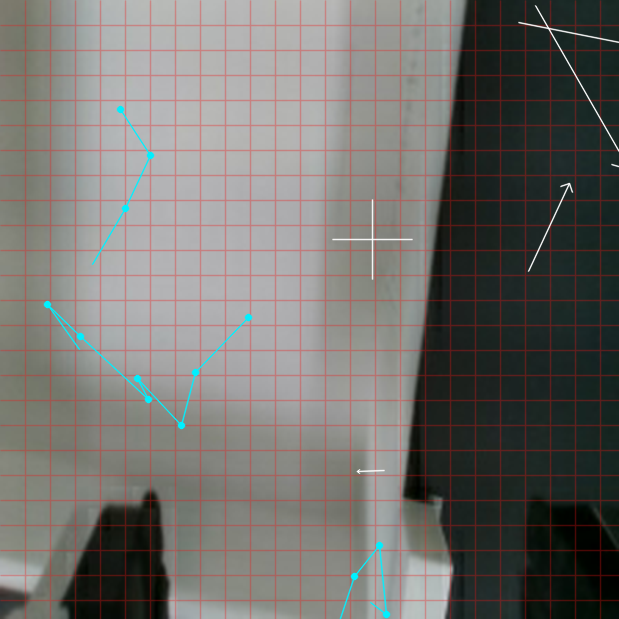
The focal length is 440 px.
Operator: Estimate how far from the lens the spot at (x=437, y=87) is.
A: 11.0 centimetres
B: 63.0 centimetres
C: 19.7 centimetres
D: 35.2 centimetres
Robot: C: 19.7 centimetres
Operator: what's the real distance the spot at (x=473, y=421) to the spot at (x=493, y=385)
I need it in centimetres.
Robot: 1.4 centimetres
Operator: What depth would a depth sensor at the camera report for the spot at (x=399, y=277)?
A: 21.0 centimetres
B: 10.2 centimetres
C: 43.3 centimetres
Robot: A: 21.0 centimetres
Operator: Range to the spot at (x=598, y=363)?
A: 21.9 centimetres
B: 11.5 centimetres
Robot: A: 21.9 centimetres
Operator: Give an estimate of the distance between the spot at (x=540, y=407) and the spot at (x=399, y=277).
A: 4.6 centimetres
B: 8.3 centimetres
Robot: B: 8.3 centimetres
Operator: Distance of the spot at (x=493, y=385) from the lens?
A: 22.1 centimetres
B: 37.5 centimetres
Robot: A: 22.1 centimetres
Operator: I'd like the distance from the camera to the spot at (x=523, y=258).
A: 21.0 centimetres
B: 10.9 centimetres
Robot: A: 21.0 centimetres
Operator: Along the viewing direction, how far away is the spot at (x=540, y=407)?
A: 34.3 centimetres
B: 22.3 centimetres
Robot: B: 22.3 centimetres
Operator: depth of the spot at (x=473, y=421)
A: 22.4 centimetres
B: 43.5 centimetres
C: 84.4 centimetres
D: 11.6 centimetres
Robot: A: 22.4 centimetres
